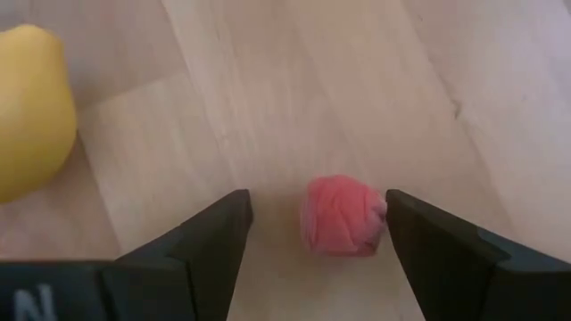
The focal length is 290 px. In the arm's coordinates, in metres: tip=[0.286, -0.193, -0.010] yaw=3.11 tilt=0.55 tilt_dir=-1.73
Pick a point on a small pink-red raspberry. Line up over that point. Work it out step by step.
Small pink-red raspberry: at (343, 215)
Spot straight below the gripper: (311, 209)
Offset right in the image ≈ 0.008 m
Offset up in the image ≈ -0.003 m
Image right, in the arm's axes = (cos(yaw), sin(yaw)) = (cos(3.11), sin(3.11)) = (-1.000, 0.032)
Image up, in the arm's axes = (-sin(yaw), cos(yaw)) = (-0.032, -1.000)
Move = offset right * image right + offset up * image up = 0.008 * (-1.000, 0.032) + (-0.003) * (-0.032, -1.000) = (-0.008, 0.003) m
Target = tip + move = (0.286, -0.193) + (-0.008, 0.003) = (0.278, -0.190) m
Length of the move = sqrt((-0.008)^2 + 0.003^2) = 0.009 m
Already lined up (within 0.02 m)? 0.009 < 0.02, so yes
